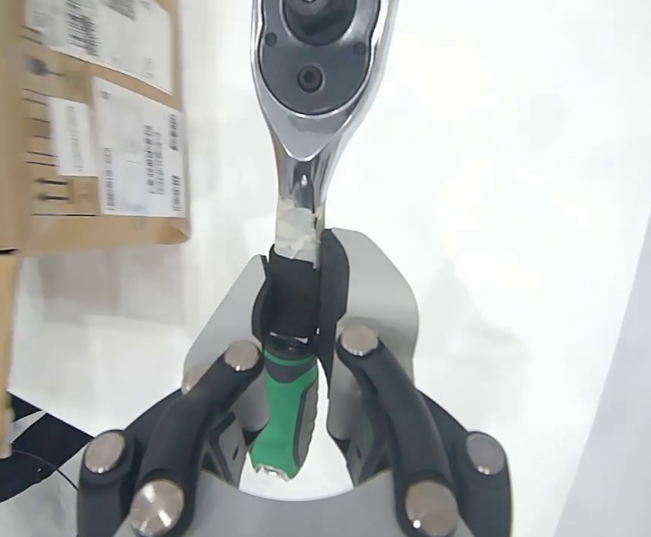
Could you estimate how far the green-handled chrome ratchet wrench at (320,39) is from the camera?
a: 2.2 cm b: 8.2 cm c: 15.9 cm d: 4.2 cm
b
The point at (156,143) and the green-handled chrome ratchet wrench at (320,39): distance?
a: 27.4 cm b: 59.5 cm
a
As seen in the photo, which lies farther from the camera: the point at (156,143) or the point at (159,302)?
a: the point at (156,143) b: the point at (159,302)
b
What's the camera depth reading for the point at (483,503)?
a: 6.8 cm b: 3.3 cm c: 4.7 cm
a
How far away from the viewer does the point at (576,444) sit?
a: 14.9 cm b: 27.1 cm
b
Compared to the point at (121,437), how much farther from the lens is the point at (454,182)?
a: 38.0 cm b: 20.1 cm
b
